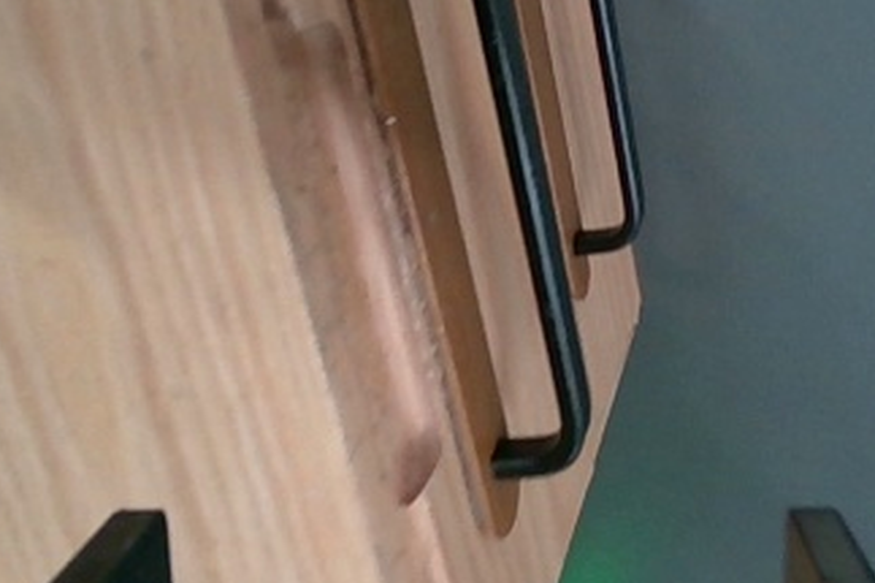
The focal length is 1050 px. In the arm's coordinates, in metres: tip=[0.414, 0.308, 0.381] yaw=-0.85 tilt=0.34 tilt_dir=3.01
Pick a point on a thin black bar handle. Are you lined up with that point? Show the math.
Thin black bar handle: pixel (518, 169)
Going straight down, the gripper lands at: (722, 4)
Offset right in the image ≈ -0.026 m
Offset up in the image ≈ 0.011 m (as if seen from straight overhead; perspective puts the point's pixel below the landing spot)
Image right, in the arm's axes = (cos(yaw), sin(yaw)) = (cos(-0.85), sin(-0.85)) = (0.660, -0.751)
Image up, in the arm's axes = (-sin(yaw), cos(yaw)) = (0.751, 0.660)
Move = offset right × image right + offset up × image up = -0.026 × (0.660, -0.751) + 0.011 × (0.751, 0.660) = (-0.009, 0.027) m
New position = tip + move = (0.414, 0.308) + (-0.009, 0.027) = (0.405, 0.335) m
Distance to move = √((-0.009)² + 0.027²) = 0.028 m
Lined up (within 0.02 m)? 0.028 ≥ 0.02, so no
